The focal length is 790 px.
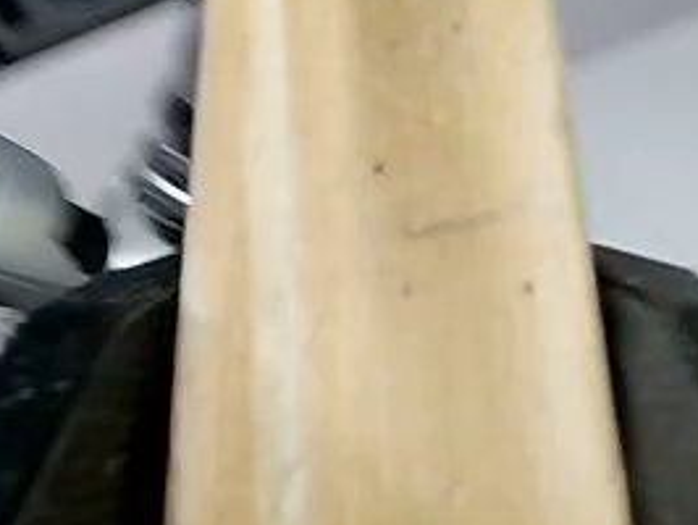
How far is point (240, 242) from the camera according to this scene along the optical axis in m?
0.075

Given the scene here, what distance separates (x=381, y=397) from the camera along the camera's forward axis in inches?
2.75

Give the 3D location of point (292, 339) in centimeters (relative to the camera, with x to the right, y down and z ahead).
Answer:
(-0.5, 0.7, 7.2)

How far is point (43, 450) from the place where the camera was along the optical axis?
60 mm

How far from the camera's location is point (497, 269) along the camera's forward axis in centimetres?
7.4

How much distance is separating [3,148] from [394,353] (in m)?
0.366

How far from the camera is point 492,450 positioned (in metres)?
0.068

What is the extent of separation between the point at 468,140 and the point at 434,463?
0.031 metres

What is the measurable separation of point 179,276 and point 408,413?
27 mm

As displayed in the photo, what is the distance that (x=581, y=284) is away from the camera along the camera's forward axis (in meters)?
0.073

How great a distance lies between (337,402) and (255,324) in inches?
0.40

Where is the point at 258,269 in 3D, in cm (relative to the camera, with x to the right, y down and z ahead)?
(-0.8, 0.1, 7.4)

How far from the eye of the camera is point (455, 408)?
0.069 meters

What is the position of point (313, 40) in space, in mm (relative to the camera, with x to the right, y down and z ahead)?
(-4, -23, 82)

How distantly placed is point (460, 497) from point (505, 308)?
17 mm

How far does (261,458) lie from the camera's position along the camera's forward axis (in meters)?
0.068

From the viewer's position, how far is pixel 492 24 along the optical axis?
0.082 meters
